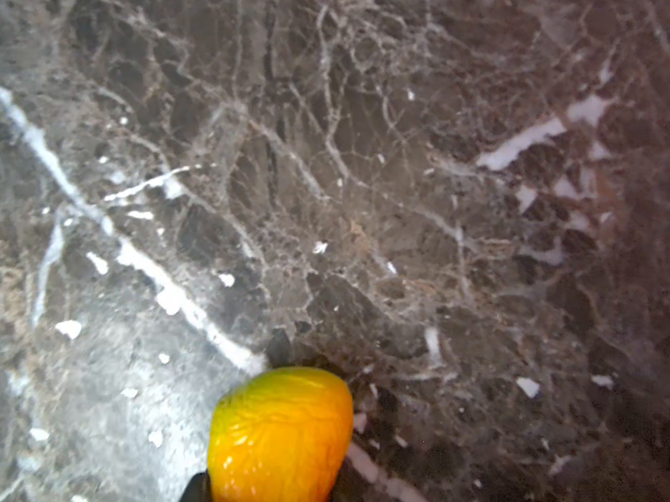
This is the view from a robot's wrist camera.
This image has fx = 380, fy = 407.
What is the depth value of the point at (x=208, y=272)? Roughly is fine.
12 cm.
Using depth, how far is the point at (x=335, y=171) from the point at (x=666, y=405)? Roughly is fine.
11 cm.
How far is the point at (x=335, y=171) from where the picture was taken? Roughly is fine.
12 cm.
